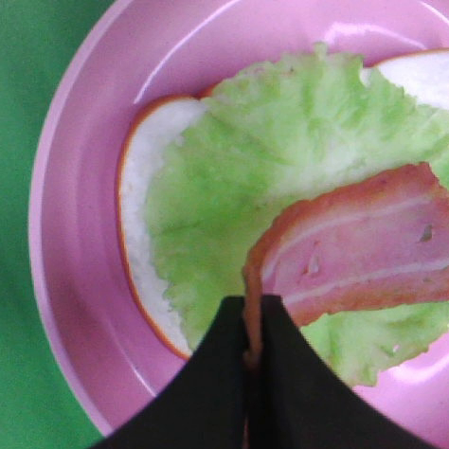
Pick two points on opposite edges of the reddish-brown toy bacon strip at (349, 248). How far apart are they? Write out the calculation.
Real size ≈ 4.1 cm
Endpoints: (332, 192), (368, 309)
Apparent size = √((368 - 332)² + (309 - 192)²) = 122 px
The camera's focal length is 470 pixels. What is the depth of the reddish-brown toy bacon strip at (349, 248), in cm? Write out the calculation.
Depth = focal length × real size / apparent size = 470 × 4.1 / 122 = 15.8 cm
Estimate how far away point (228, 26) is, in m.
0.165
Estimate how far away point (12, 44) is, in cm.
16.2
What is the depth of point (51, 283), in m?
0.138
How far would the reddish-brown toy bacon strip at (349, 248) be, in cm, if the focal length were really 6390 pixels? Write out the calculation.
Depth = focal length × real size / apparent size = 6390 × 4.1 / 122 = 214.7 cm
